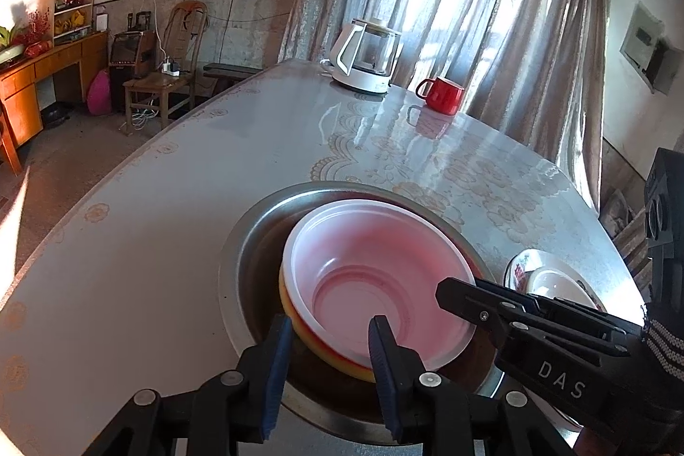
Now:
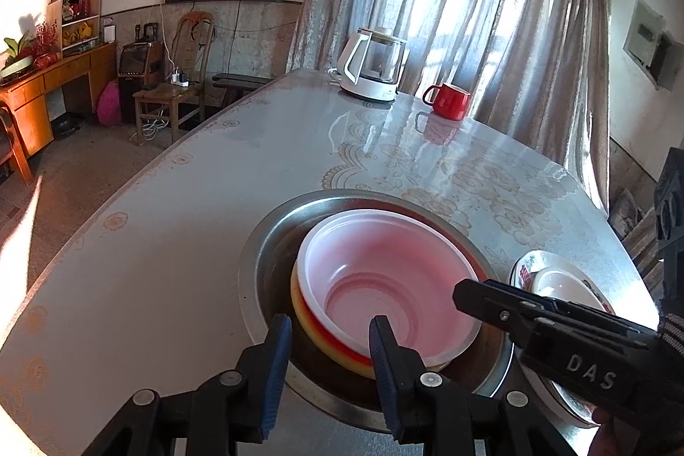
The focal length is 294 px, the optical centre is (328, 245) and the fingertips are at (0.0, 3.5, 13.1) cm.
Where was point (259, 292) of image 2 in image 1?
[240, 288]
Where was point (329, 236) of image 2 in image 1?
[317, 228]
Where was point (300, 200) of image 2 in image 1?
[288, 192]
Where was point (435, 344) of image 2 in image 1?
[428, 342]
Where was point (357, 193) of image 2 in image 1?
[347, 186]
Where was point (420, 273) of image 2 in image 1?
[413, 268]
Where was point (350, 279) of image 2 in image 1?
[340, 272]
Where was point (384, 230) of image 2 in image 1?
[375, 221]
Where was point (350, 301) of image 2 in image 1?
[339, 295]
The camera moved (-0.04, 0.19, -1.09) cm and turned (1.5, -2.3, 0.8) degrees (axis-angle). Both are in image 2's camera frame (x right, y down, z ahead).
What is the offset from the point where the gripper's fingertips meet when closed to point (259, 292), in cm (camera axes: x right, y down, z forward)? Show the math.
In image 1: (240, 288)
Lens distortion: small
With the camera's turn undone = (240, 288) rotated by (-1.5, 2.3, -0.8) degrees = (253, 297)
Parallax in x = 253 - 259 = -6 px, too small to triangulate
Estimated depth ≈ 14.6 cm
Right of the camera ≈ -3.6 cm
Down from the camera ≈ 2.4 cm
From the fingertips = (right, down, depth) - fingertips = (-3.6, 2.4, 14.6) - (0.0, 3.5, 13.1) = (-3.6, -1.1, 1.5) cm
Is that point where the fingertips would close? no
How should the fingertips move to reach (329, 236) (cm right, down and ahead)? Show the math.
In image 1: (317, 228)
Lens distortion: small
With the camera's turn undone = (317, 228) rotated by (-1.5, 2.3, -0.8) degrees = (329, 236)
Parallax in x = 329 - 329 = 0 px, too small to triangulate
Estimated depth ≈ 18.0 cm
Right of the camera = (x - centre x) × depth / focal length = (329 - 328) × 18.0 / 294 = 0.1 cm
Down from the camera = (y - centre y) × depth / focal length = (236 - 245) × 18.0 / 294 = -0.6 cm
From the fingertips = (right, down, depth) - fingertips = (0.1, -0.6, 18.0) - (0.0, 3.5, 13.1) = (0.1, -4.1, 4.9) cm
Is that point where the fingertips would close? no
